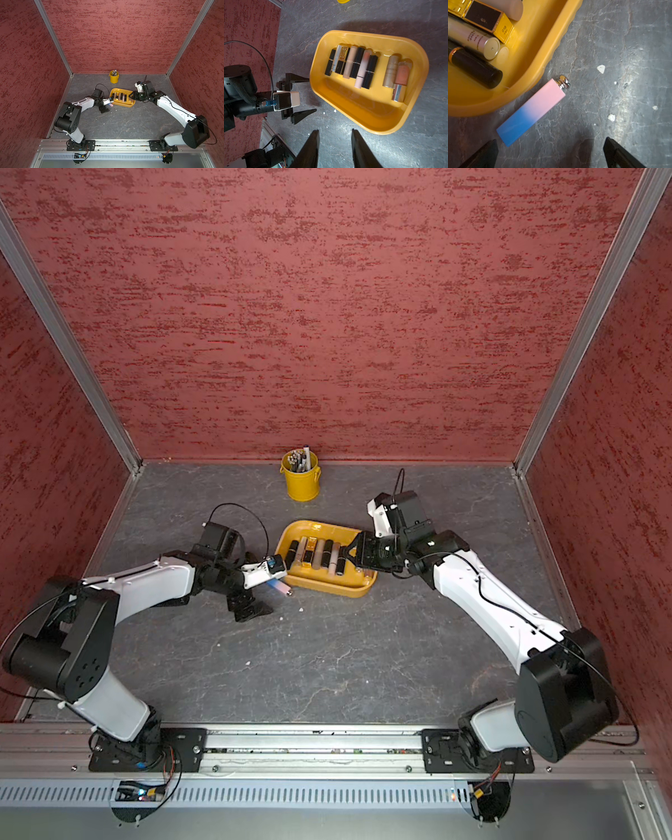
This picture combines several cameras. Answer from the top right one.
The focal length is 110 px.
Of the two, the storage box at pixel <556, 34> and the lipstick at pixel <531, 111>, which is closest to the camera?
The storage box
Can u tell how long the lipstick at pixel <531, 111> is
Roughly is fine.
About 0.08 m
How wide is the lipstick at pixel <531, 111>, for grasping purposes? Roughly is fine.
About 0.02 m
